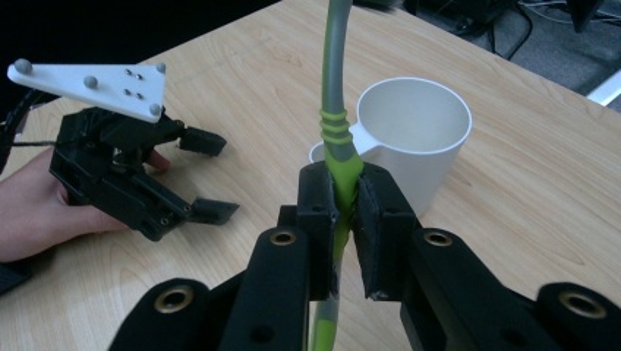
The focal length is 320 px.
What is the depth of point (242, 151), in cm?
33.3
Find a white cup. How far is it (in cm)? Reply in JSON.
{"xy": [410, 130], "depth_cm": 26.4}
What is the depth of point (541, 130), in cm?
32.5
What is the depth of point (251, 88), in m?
0.390
